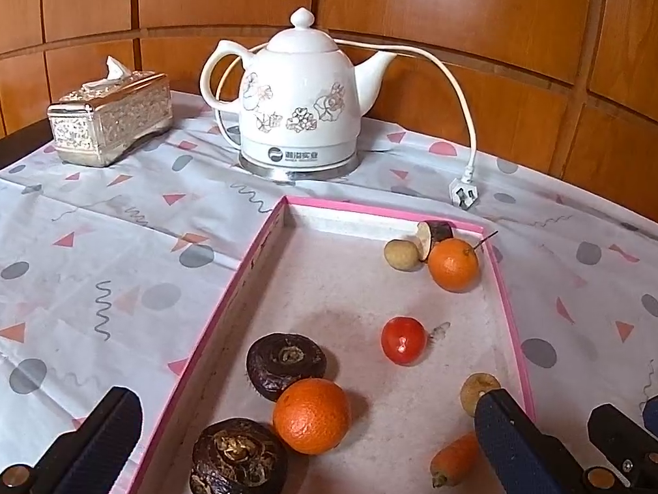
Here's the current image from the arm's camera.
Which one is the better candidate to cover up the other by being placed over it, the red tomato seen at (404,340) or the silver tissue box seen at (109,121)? the silver tissue box
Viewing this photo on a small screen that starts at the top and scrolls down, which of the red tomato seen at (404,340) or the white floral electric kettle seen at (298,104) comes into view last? the red tomato
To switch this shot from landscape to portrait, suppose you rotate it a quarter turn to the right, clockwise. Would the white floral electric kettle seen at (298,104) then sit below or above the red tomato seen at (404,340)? above
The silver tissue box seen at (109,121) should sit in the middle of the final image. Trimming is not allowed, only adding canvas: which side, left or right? left
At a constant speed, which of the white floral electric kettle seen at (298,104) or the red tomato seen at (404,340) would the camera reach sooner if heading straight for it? the red tomato
